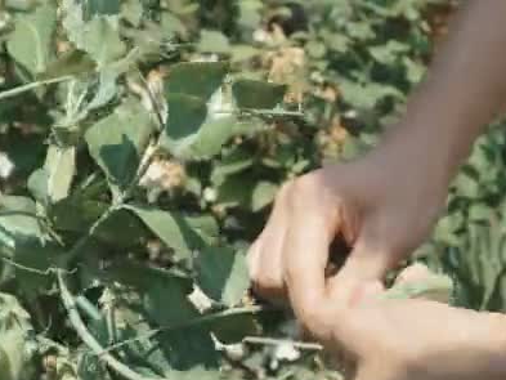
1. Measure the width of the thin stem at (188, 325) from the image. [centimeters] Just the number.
0.3
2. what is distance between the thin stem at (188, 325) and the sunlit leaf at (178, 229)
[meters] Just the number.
0.051
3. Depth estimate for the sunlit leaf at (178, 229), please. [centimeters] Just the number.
95.9
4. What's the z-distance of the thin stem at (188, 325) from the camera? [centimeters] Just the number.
98.5
